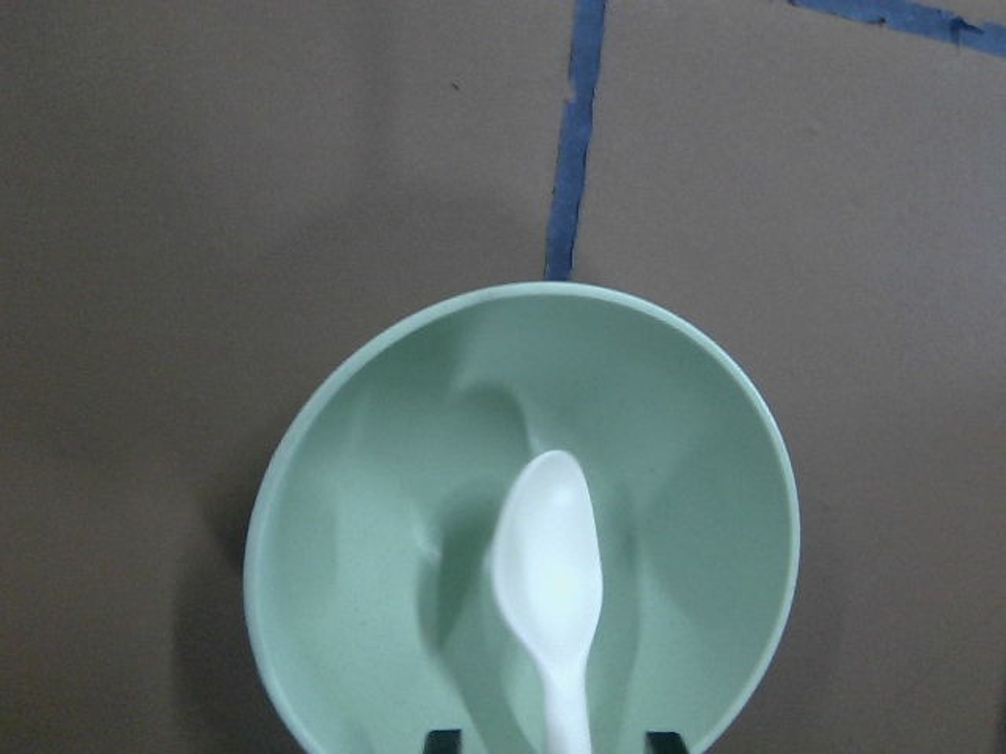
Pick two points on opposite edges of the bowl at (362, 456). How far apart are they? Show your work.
Real size ≈ 13.2 cm
Edges: (250, 517), (799, 517)
Size in pixels = 799 - 250 = 549 px
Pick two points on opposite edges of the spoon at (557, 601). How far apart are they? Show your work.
Real size ≈ 2.7 cm
Edges: (495, 601), (602, 601)
Size in pixels = 602 - 495 = 107 px
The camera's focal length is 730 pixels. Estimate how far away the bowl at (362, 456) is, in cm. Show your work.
Depth = focal length × real size / size in pixels = 730 × 13.2 / 549 = 17.6 cm
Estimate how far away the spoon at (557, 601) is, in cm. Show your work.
Depth = focal length × real size / size in pixels = 730 × 2.7 / 107 = 18.4 cm
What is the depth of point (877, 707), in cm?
26.6
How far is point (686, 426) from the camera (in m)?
0.20
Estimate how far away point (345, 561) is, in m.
0.20
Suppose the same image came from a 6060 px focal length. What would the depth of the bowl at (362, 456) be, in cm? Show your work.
Depth = focal length × real size / size in pixels = 6060 × 13.2 / 549 = 145.7 cm
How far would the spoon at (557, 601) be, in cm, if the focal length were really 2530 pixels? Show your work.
Depth = focal length × real size / size in pixels = 2530 × 2.7 / 107 = 63.8 cm
